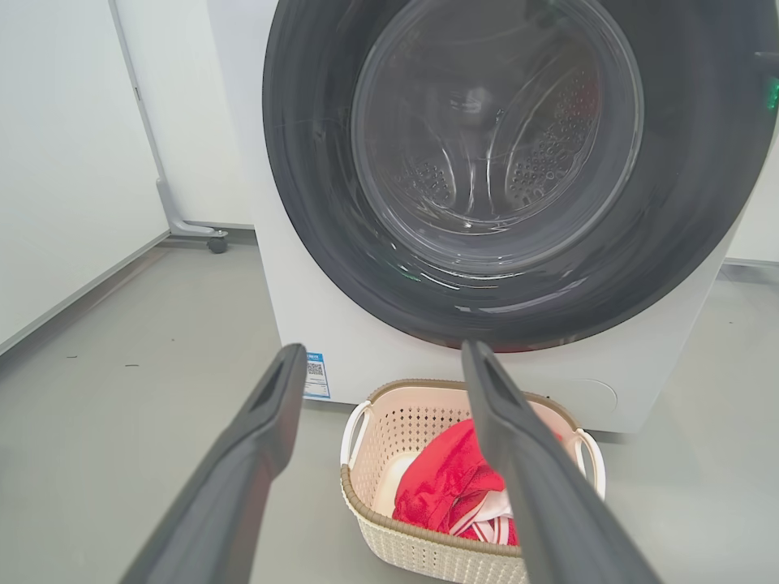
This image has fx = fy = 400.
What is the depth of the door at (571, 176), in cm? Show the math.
Real size ≈ 45.8 cm
Endpoints: (273, 176), (757, 176)
Apparent size = 757 − 273 = 484 px
Depth = focal length × real size / apparent size = 400 × 45.8 / 484 = 37.9 cm
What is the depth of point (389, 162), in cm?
49.8
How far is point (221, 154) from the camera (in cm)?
107.2
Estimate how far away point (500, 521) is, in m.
0.472
